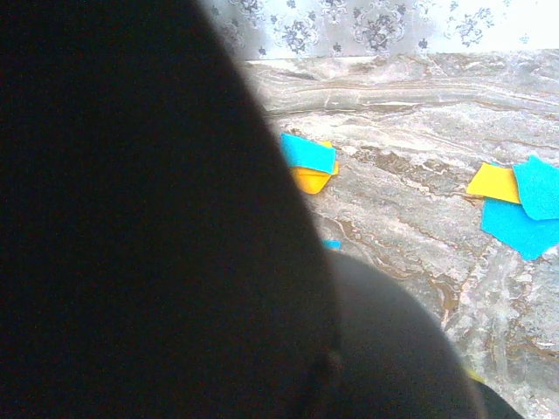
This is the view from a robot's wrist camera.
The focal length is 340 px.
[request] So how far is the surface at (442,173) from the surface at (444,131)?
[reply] ~62 millimetres
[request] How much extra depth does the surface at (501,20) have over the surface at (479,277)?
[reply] ~140 millimetres
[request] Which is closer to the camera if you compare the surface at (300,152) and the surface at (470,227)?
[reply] the surface at (470,227)
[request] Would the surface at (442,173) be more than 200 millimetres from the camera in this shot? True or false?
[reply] true
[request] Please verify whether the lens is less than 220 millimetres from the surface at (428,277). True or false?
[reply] false
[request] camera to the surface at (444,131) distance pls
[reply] ~372 millimetres
